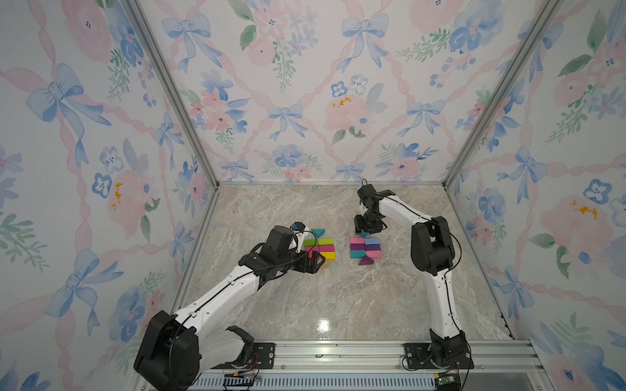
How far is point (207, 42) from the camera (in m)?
0.792
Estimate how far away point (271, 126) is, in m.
1.031
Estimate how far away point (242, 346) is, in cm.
64.3
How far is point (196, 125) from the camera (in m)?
1.024
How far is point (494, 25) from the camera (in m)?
0.754
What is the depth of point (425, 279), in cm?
65.1
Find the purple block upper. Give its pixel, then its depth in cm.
(354, 246), 99.8 cm
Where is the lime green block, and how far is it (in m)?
(323, 241), 1.011 m
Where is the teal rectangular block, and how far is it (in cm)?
(354, 254), 98.7 cm
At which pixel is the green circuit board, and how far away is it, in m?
(450, 380), 0.744 m
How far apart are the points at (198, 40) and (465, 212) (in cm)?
125.5
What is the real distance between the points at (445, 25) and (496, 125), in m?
0.425
